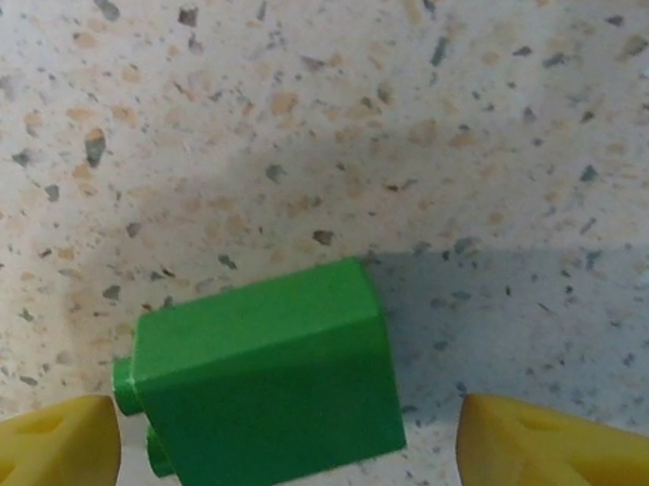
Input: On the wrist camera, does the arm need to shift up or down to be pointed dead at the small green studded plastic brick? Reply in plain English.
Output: Should be up.
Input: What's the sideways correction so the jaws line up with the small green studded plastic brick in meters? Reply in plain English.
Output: 0.004m to the left, approximately.
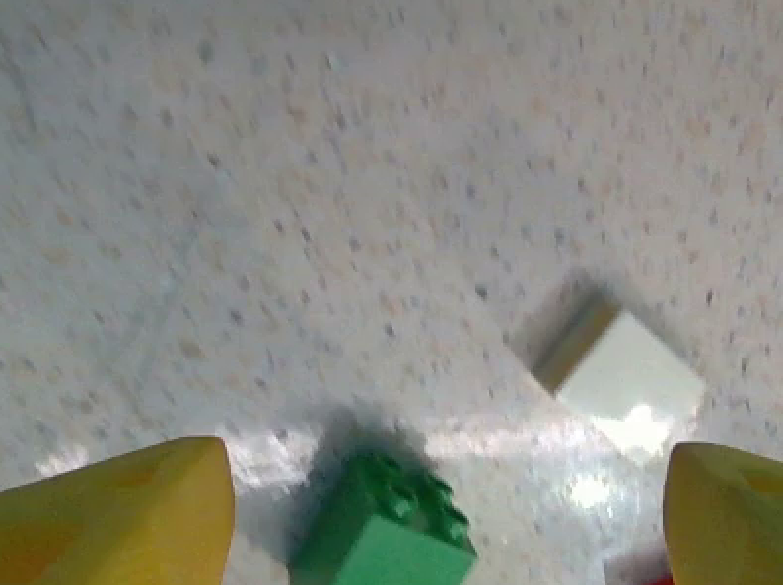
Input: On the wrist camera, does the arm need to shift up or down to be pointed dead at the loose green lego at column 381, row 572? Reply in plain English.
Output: Should be down.
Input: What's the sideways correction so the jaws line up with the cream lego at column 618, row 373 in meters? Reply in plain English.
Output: 0.048m to the right, approximately.
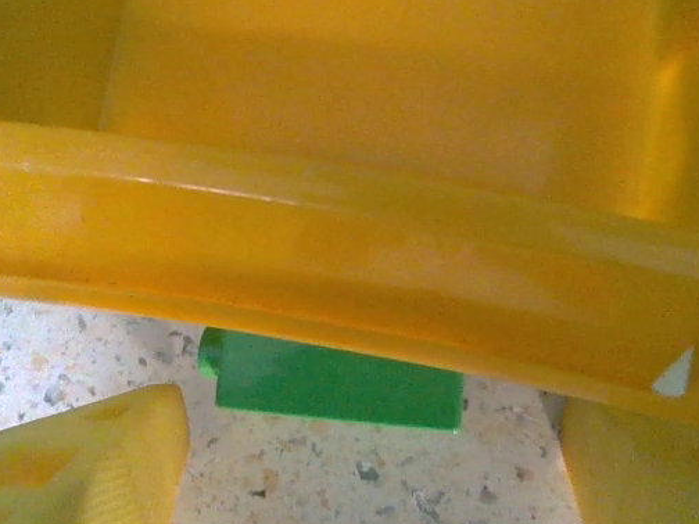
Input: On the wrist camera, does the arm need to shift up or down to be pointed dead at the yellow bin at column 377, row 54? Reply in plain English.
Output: Should be up.
